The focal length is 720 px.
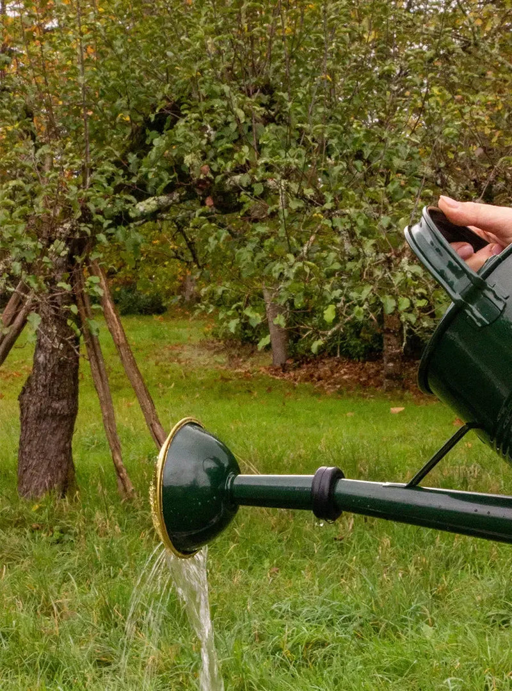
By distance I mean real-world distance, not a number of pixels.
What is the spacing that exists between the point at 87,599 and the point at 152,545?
73cm

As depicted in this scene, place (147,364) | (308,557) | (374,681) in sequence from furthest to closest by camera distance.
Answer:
(147,364)
(308,557)
(374,681)

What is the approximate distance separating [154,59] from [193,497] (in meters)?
3.86

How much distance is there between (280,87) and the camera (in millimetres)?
4219

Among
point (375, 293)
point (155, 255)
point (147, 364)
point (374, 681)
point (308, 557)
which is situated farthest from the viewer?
point (147, 364)

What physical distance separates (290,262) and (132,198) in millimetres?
1291

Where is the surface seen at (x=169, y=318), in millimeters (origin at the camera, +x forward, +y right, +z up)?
(20344, -2438, 779)

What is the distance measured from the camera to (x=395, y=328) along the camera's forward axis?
10352mm

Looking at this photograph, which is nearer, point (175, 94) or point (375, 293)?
point (375, 293)

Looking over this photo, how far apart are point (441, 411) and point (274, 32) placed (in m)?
6.26

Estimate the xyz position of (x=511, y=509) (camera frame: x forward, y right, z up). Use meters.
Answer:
(0.74, 0.26, -0.17)

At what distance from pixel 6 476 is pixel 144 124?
2937mm

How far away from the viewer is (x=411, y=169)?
3.93m

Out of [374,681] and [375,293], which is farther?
[375,293]

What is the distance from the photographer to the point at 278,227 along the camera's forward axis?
3830mm

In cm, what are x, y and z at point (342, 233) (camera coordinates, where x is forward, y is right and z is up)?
(362, 43, 56)

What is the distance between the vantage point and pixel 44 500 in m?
4.73

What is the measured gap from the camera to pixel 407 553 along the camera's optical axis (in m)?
3.85

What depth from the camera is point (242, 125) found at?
3920 millimetres

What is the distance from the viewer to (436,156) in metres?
4.00

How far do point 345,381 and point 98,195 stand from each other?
26.5ft

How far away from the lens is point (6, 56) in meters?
4.27

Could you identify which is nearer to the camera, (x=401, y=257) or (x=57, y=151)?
(x=401, y=257)
